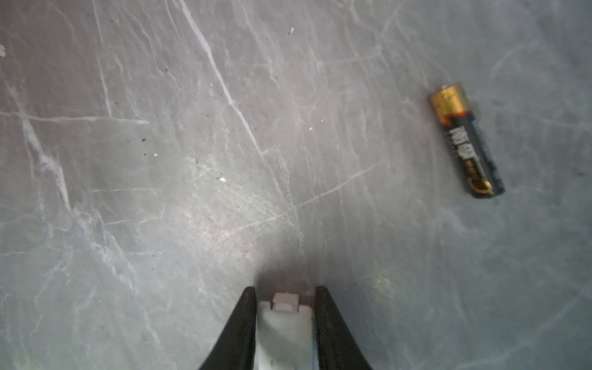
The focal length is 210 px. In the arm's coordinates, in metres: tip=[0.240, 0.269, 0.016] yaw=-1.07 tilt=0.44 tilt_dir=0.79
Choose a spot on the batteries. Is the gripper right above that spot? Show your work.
Batteries: pixel (466, 141)
Spot straight below the gripper: (286, 297)
Gap right in the image ≈ 0.070 m
Gap up in the image ≈ 0.065 m
Image right, in the arm's axes = (cos(yaw), sin(yaw)) = (cos(-1.07), sin(-1.07)) = (0.480, -0.877)
Image up, in the arm's axes = (-sin(yaw), cos(yaw)) = (0.877, 0.480)
Move = gap right * image right + gap up * image up = 0.070 * (0.480, -0.877) + 0.065 * (0.877, 0.480) = (0.091, -0.030) m
Goal = tip + move = (0.240, 0.269) + (0.091, -0.030) = (0.331, 0.239) m
Length of the move = sqrt(0.091^2 + (-0.030)^2) = 0.096 m
Lined up (within 0.02 m)? 0.096 >= 0.02, so no
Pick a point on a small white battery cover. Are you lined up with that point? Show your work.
Small white battery cover: pixel (283, 329)
Spot straight below the gripper: (286, 297)
Gap right in the image ≈ -0.001 m
Gap up in the image ≈ -0.010 m
Image right, in the arm's axes = (cos(yaw), sin(yaw)) = (cos(-1.07), sin(-1.07)) = (0.480, -0.877)
Image up, in the arm's axes = (-sin(yaw), cos(yaw)) = (0.877, 0.480)
Move = gap right * image right + gap up * image up = -0.001 * (0.480, -0.877) + (-0.010) * (0.877, 0.480) = (-0.009, -0.004) m
Goal = tip + move = (0.240, 0.269) + (-0.009, -0.004) = (0.231, 0.265) m
Length of the move = sqrt((-0.009)^2 + (-0.004)^2) = 0.010 m
Lined up (within 0.02 m)? 0.010 < 0.02, so yes
